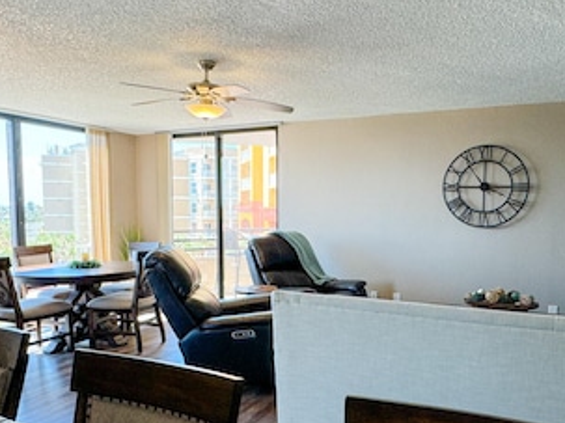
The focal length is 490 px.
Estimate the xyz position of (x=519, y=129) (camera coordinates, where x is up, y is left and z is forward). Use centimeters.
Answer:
(81, -243, 489)

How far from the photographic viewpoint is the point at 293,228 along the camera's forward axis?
6.07 m

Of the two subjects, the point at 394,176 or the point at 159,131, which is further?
the point at 159,131

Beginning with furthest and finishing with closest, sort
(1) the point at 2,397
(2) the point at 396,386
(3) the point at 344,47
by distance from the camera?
(3) the point at 344,47 → (2) the point at 396,386 → (1) the point at 2,397

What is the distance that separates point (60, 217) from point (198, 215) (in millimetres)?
1653

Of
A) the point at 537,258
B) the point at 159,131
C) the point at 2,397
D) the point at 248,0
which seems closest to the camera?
the point at 2,397

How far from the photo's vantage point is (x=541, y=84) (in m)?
4.14

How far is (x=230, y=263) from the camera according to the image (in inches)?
260

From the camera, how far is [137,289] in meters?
4.42

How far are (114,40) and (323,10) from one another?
1.40m

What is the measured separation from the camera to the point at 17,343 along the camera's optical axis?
4.36 ft

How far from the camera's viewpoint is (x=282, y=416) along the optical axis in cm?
245

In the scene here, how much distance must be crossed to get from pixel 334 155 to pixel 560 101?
2.41 m

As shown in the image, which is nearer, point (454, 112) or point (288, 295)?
point (288, 295)

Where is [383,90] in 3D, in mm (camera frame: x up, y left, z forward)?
(1074, -934, 4481)

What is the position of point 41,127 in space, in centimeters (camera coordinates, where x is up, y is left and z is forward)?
(93, 275, 602)

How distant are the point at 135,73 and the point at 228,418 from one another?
3.60 m

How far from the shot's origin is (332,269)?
5825mm

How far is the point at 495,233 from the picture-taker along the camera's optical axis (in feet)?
16.4

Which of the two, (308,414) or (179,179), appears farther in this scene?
(179,179)

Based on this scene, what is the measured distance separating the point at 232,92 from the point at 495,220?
9.91ft

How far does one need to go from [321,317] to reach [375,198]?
353cm

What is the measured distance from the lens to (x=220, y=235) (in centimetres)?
660
